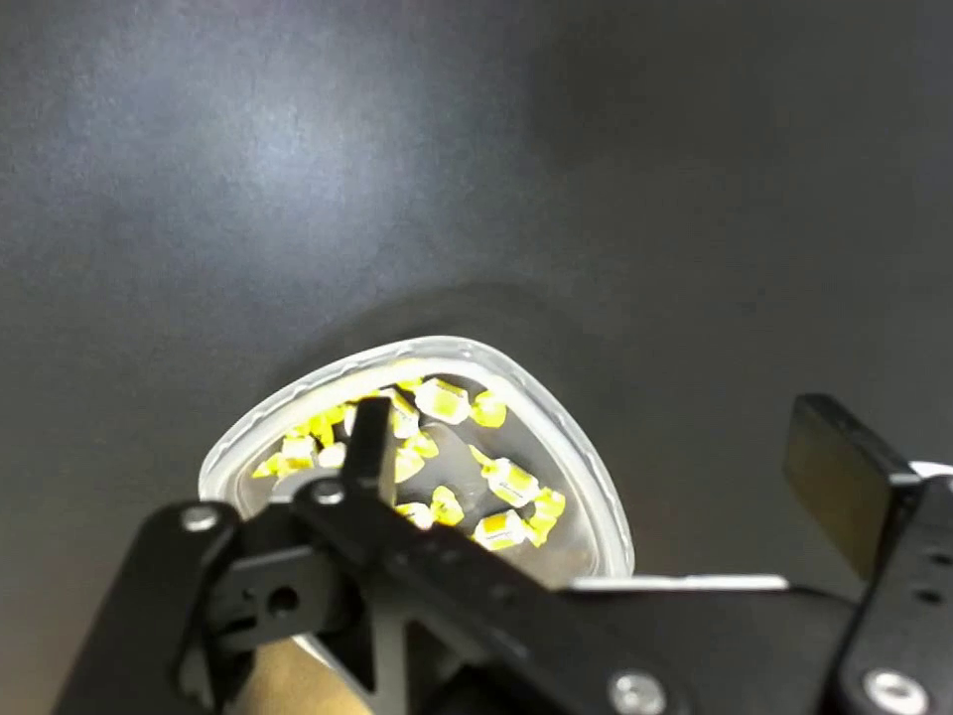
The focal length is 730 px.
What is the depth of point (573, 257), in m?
0.319
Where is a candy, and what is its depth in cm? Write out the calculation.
Location: (440, 398)
Endpoints: (416, 390), (470, 412)
Size in pixels = sqrt((470 - 416)**2 + (412 - 390)**2) = 58 px
True size ~ 2.7 cm
Distance from the camera = focal length * true size / size in pixels = 730 * 2.7 / 58 = 34.0 cm
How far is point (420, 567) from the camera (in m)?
0.091
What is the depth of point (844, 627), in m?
0.089
